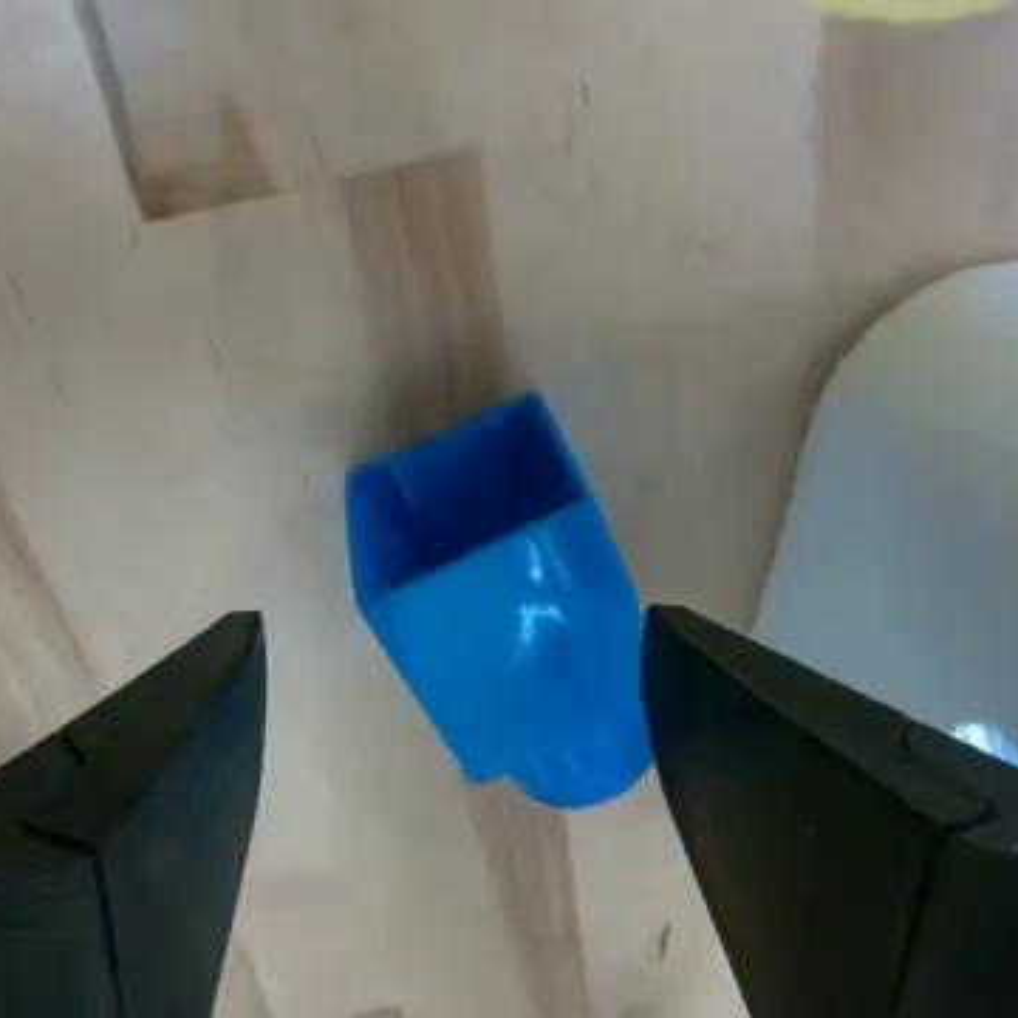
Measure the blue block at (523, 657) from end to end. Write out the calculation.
Actual span ~ 5.8 cm
Edge pixels: (428, 442), (588, 804)
Span in the image = sqrt((588 - 428)**2 + (804 - 442)**2) = 396 px
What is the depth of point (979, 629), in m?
0.11
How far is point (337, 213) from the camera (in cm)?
12.1
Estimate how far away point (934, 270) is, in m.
0.13
